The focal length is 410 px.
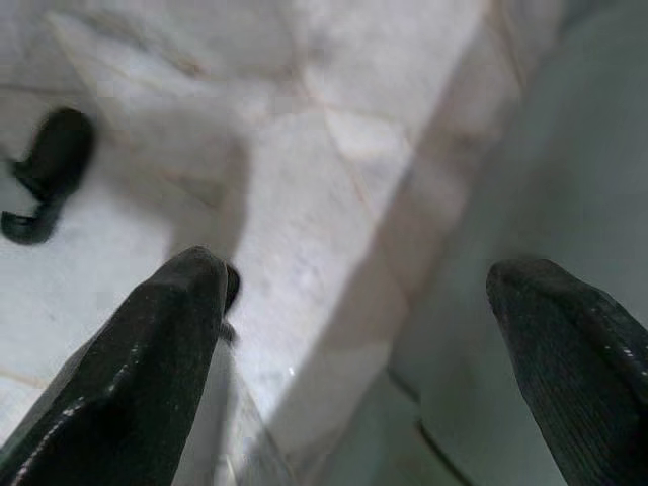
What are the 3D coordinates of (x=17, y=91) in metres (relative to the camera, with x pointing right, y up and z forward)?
(-0.424, 0.199, 0.581)

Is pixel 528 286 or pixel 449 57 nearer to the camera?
pixel 528 286

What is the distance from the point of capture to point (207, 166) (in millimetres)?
623

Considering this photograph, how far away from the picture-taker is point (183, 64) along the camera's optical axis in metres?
0.61

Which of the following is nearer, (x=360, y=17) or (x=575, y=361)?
(x=575, y=361)

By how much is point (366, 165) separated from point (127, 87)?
0.37 metres

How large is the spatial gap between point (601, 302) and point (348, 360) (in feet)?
2.12

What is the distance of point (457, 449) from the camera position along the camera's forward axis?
318 millimetres

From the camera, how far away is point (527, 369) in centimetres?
9.1

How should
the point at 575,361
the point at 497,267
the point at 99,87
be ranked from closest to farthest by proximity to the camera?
the point at 575,361 → the point at 497,267 → the point at 99,87

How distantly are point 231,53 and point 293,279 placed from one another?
35.5 cm

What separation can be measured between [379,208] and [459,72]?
263 mm

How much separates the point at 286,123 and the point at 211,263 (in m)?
0.57

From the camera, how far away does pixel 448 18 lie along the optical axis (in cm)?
67.7

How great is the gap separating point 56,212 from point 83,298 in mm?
131

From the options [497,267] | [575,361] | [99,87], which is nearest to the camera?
[575,361]

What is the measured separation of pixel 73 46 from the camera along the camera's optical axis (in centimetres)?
58.6

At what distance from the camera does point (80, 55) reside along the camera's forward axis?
1.930 feet

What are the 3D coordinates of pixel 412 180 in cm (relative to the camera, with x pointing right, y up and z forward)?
(14.7, 8.9, 67.8)

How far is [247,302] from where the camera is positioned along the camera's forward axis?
65.3cm

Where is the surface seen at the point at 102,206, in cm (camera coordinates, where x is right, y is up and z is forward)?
(-32.1, 4.2, 60.7)

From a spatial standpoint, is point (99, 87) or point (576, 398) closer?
point (576, 398)

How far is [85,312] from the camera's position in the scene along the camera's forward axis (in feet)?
2.02
